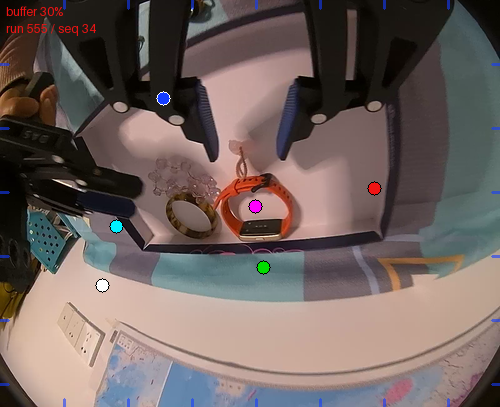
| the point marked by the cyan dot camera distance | 28.0 centimeters |
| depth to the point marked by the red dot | 14.5 centimeters |
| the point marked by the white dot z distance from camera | 33.4 centimeters |
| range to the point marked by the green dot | 24.4 centimeters |
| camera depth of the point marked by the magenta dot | 18.6 centimeters |
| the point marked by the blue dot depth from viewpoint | 6.2 centimeters |
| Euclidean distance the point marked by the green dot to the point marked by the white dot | 39.9 centimeters |
